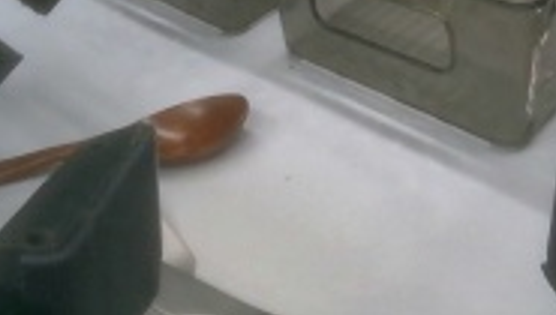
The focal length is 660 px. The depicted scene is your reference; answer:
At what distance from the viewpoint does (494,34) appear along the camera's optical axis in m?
0.255

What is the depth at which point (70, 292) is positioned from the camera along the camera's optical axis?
0.222 ft

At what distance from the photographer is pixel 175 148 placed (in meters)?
0.312

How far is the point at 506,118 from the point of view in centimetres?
27.9

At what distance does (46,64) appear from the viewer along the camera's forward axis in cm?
41.1

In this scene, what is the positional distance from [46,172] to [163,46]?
0.370 ft

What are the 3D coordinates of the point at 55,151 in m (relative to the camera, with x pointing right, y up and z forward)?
(-0.112, 0.003, 0.334)

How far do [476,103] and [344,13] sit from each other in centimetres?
9.4

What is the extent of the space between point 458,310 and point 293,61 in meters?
0.179

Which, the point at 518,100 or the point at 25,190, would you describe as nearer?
the point at 518,100

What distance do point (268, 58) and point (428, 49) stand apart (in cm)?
9.2

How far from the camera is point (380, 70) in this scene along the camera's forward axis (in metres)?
0.321

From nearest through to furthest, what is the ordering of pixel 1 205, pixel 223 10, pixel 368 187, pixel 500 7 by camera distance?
pixel 500 7 < pixel 368 187 < pixel 1 205 < pixel 223 10

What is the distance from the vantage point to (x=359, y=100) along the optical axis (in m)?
0.334

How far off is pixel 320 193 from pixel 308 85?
0.260ft

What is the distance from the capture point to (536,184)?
0.905 ft

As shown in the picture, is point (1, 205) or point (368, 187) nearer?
point (368, 187)

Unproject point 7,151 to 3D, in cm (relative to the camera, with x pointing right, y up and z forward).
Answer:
(-14.5, 0.4, 35.5)

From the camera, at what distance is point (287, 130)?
1.076 ft

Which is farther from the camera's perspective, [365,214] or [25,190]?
[25,190]

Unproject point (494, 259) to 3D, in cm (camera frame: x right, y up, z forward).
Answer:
(8.4, -3.9, 25.4)

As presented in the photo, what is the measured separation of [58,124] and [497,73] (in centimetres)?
23.5

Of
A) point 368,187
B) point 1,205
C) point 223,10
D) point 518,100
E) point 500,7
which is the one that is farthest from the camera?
point 223,10
